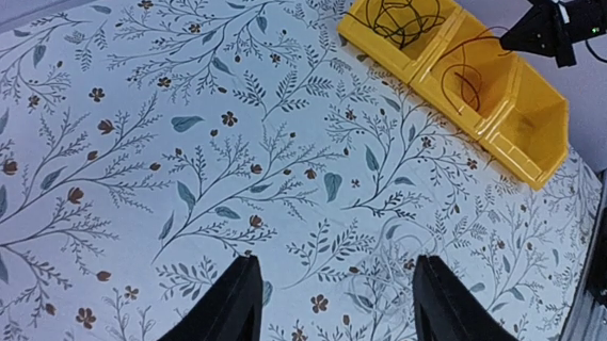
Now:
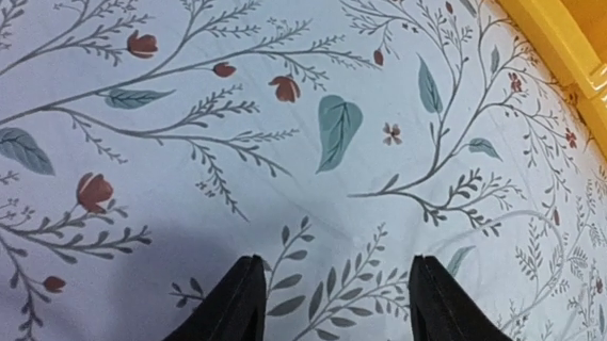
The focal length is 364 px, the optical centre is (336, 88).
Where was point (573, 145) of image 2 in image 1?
[473, 167]
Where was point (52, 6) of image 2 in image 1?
[216, 160]
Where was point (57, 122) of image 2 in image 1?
[236, 201]
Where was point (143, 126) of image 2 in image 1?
[265, 197]
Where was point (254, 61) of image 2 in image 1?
[297, 166]
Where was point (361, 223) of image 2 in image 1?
[346, 218]
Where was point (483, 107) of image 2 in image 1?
[403, 161]
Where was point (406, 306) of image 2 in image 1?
[370, 248]
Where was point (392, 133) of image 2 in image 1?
[355, 183]
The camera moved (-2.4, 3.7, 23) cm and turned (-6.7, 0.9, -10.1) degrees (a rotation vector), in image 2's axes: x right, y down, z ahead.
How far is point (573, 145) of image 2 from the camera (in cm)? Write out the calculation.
Same point in image 1: (473, 167)
Lens distortion: too large to triangulate
Depth by eye ≈ 23.8 cm
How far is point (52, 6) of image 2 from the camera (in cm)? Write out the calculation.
Same point in image 1: (216, 160)
Lens distortion: too large to triangulate
Depth by eye ≈ 10.1 cm
